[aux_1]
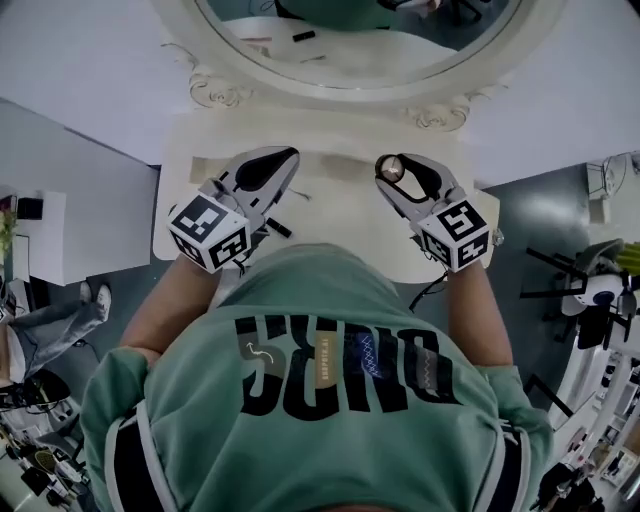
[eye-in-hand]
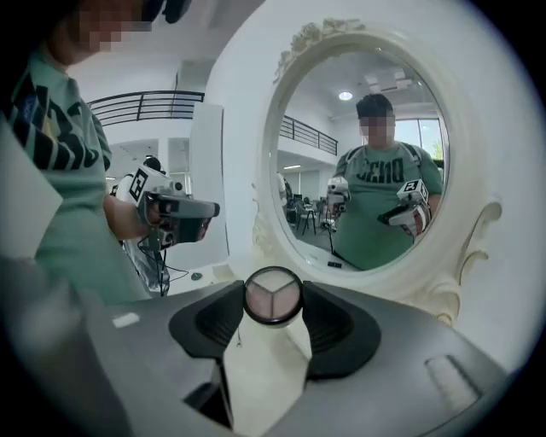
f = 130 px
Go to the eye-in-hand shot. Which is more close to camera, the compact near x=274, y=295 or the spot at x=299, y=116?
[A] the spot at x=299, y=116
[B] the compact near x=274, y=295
B

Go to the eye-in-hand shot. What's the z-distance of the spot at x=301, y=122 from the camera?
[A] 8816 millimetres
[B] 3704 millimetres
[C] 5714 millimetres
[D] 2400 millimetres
B

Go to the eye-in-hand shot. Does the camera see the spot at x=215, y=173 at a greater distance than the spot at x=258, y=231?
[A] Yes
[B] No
A

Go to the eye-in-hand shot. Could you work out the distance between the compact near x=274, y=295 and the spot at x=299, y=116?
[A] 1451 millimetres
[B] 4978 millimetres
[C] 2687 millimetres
B

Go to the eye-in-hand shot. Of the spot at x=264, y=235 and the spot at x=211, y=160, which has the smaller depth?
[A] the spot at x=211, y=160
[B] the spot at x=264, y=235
B

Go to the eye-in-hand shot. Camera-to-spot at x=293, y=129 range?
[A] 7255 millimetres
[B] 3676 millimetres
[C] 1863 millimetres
B

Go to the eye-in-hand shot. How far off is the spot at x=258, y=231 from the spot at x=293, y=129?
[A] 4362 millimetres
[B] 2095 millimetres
A

